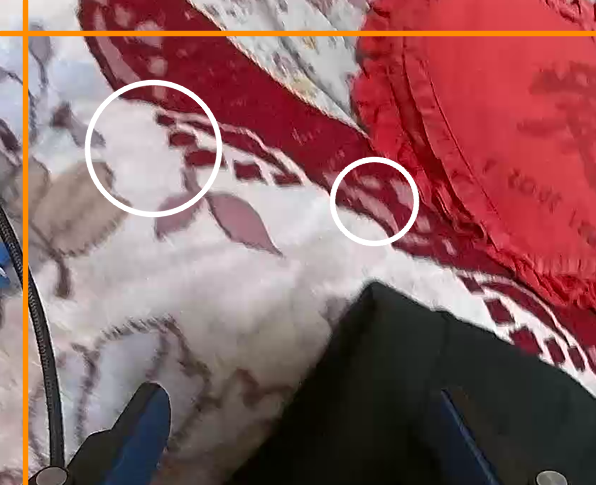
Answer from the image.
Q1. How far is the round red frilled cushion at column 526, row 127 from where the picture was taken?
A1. 32.6 centimetres or so.

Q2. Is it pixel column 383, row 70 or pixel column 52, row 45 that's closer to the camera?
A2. Looks like pixel column 52, row 45.

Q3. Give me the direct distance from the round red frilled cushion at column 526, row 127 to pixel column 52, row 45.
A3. It's about 37.6 centimetres.

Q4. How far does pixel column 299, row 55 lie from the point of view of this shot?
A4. Maybe 43.5 centimetres.

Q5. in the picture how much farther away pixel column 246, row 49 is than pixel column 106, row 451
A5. Something like 34.5 centimetres.

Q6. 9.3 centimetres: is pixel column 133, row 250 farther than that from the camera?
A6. Yes.

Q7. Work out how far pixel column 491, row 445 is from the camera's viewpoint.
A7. I'd say 8.0 centimetres.

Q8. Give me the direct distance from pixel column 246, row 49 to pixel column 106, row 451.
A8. Straight line: 42.3 centimetres.

